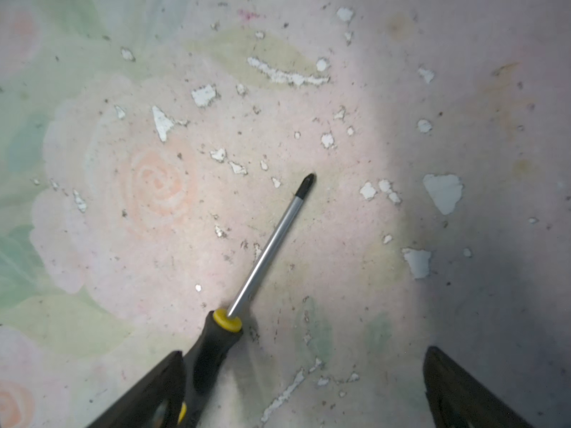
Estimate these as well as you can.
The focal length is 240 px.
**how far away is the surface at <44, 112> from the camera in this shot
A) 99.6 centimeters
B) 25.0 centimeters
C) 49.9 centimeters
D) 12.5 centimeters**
D

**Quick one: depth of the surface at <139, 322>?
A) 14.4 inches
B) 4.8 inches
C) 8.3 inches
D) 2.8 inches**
B

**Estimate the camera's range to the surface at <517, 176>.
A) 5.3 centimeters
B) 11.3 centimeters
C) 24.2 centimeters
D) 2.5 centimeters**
B

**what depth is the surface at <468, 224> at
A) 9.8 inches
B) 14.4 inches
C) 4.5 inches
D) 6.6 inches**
C

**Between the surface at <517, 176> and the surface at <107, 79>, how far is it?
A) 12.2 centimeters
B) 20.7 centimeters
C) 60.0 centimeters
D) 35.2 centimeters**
B

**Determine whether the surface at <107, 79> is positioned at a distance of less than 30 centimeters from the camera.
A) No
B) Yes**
B

